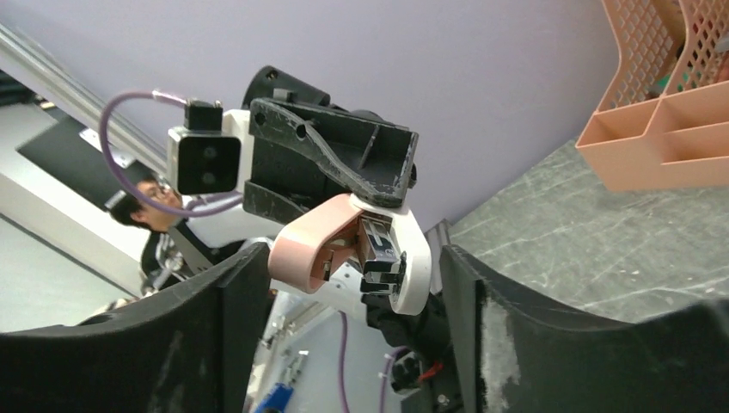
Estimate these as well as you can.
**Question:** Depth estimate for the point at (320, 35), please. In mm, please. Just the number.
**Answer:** 614

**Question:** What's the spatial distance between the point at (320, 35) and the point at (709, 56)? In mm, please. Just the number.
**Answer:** 549

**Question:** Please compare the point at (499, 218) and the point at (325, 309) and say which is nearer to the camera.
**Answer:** point at (499, 218)

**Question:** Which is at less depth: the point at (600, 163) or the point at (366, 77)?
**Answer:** point at (600, 163)

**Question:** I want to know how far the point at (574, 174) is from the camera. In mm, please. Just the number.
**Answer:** 585

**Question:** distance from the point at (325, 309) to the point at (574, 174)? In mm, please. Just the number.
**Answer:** 622

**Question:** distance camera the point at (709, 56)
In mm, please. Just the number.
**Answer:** 482

